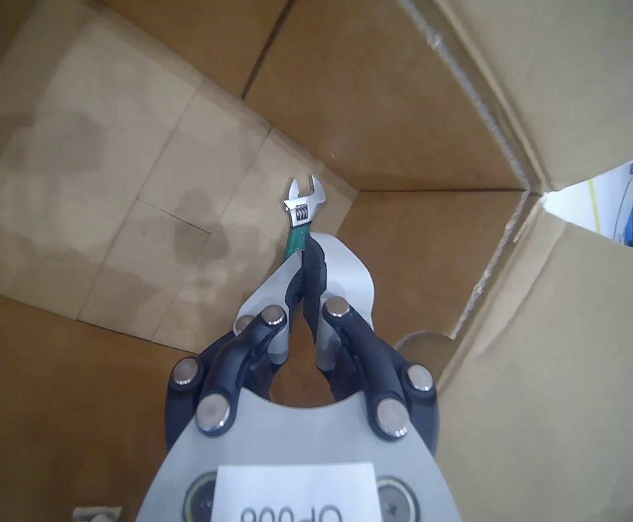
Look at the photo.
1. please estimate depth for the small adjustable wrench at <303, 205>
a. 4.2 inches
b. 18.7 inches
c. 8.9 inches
c
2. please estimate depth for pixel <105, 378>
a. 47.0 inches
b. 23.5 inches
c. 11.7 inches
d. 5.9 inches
d
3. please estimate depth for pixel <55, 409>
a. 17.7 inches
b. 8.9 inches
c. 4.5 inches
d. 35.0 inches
c
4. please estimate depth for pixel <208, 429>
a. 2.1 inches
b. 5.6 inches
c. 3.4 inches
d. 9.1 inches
a
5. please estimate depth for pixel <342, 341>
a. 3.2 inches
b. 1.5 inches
a
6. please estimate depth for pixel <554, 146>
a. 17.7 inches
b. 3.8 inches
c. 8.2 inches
b
